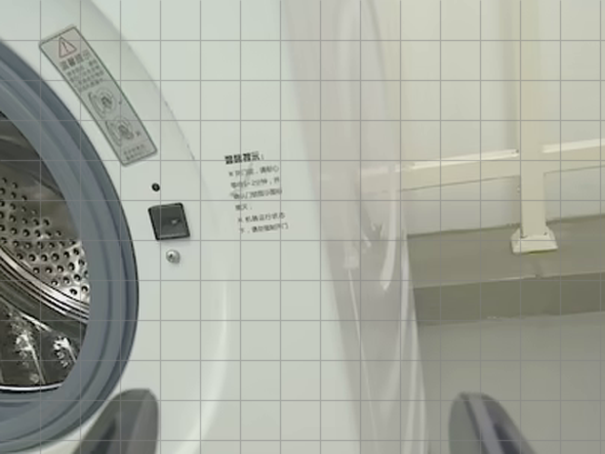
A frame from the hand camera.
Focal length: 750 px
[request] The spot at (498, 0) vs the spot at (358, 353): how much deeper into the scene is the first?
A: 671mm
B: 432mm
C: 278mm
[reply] A
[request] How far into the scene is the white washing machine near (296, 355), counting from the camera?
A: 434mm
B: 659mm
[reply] A
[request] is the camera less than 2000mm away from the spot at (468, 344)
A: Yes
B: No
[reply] A
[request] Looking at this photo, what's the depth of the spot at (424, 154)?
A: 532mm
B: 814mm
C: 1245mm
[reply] C
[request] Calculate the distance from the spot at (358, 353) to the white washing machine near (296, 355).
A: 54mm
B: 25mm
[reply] A
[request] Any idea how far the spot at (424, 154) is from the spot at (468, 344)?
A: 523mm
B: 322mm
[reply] B
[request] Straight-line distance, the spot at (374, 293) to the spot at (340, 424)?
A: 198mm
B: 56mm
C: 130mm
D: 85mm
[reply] C
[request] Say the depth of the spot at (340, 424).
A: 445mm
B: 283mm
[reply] A
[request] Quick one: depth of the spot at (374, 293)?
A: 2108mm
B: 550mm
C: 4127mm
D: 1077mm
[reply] B
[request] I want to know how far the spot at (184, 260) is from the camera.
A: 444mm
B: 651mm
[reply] A
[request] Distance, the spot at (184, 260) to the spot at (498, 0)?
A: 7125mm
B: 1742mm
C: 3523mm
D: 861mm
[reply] D
